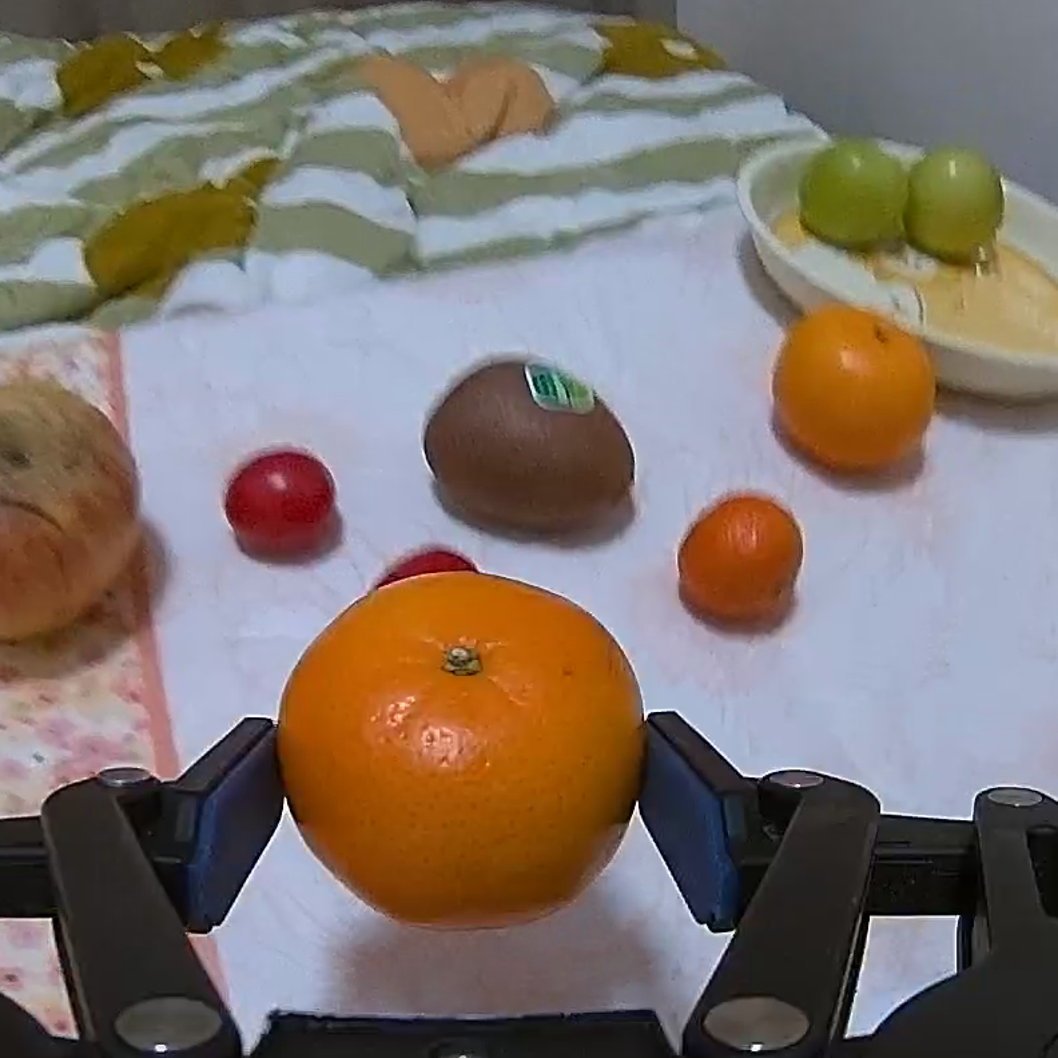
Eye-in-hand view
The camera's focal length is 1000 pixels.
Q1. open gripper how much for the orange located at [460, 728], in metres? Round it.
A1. 0.05 m.

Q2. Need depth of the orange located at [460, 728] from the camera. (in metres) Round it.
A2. 0.13 m.

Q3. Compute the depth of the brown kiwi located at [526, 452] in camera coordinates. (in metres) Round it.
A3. 0.29 m.

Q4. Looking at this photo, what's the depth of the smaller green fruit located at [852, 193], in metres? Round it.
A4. 0.42 m.

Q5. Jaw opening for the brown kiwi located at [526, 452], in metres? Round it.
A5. 0.06 m.

